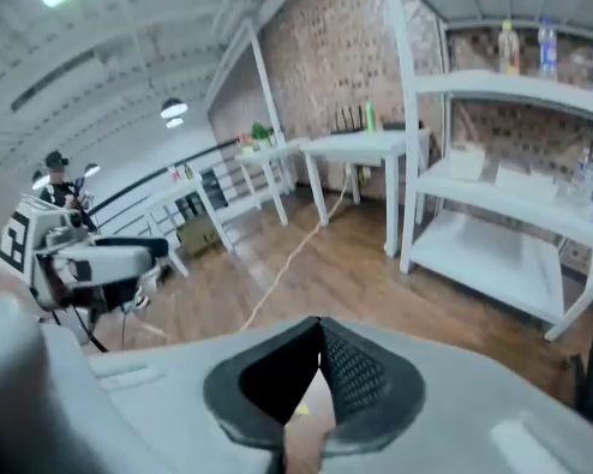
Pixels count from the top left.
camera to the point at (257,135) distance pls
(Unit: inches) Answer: About 63.8 in
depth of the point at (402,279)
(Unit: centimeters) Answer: About 100.6 cm
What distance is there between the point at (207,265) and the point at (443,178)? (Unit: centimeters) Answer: About 195.4 cm
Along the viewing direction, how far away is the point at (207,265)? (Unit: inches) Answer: About 67.4 in
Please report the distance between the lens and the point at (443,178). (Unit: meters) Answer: About 0.647 m
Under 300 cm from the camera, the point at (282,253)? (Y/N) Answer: Y
